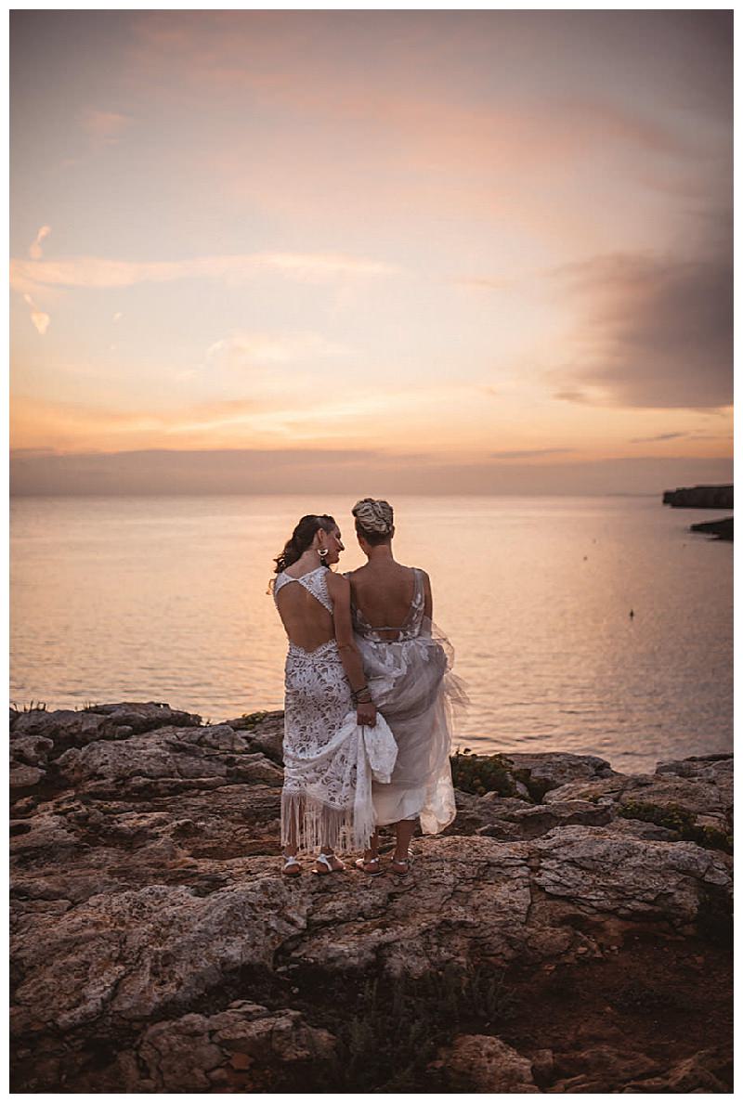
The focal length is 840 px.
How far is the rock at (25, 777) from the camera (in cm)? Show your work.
Endpoints: (9, 779), (45, 773)
True span ≈ 38.4 cm
Span in the image = sqrt((45 - 9)^2 + (779 - 773)^2) = 36 px
Depth = focal length * true span / span in the image = 840 * 38.4 / 36 = 896.0 cm
